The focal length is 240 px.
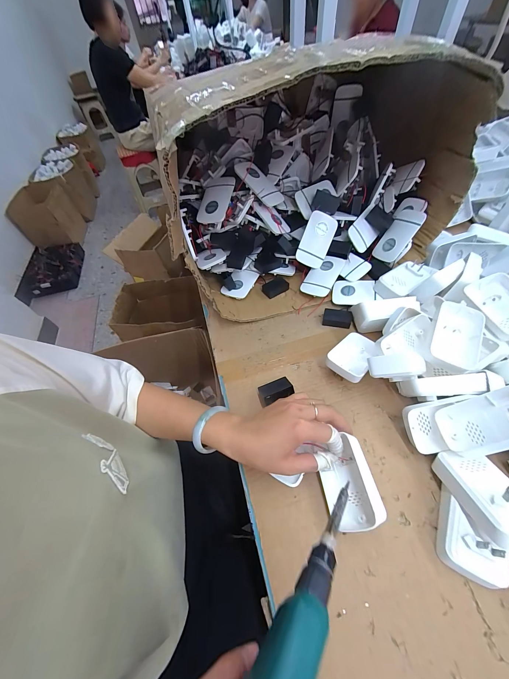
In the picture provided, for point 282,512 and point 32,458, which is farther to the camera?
point 282,512

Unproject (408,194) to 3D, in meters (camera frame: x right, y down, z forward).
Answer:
(0.307, -0.287, 0.485)

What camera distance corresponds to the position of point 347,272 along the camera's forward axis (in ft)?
1.581

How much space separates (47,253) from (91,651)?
7.713ft

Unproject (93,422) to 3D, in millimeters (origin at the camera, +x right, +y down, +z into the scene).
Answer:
(-166, 86, 251)

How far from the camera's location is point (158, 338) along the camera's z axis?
96.7cm

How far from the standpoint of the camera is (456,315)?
35.0cm

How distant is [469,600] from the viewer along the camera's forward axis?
0.232 metres

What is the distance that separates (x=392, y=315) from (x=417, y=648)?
36.9 cm

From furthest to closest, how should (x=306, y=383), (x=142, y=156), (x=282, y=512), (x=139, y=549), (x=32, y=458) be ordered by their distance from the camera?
(x=142, y=156), (x=306, y=383), (x=282, y=512), (x=139, y=549), (x=32, y=458)

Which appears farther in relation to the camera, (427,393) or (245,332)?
(245,332)

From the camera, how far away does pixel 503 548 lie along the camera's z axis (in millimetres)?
218

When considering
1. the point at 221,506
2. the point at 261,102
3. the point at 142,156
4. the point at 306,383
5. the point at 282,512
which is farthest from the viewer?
the point at 142,156

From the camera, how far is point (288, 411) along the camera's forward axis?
0.273m

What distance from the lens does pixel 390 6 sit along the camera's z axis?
168.8 centimetres

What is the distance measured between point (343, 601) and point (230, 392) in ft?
0.873

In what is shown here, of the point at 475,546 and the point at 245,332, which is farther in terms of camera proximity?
the point at 245,332

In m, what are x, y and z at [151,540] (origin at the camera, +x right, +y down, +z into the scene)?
(-0.108, 0.213, 0.253)

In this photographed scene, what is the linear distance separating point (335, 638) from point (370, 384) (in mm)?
282

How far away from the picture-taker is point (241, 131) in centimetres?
51.4

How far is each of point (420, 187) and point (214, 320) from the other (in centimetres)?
47.8

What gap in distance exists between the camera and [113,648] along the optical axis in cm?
19.3

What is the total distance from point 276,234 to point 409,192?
0.282 m
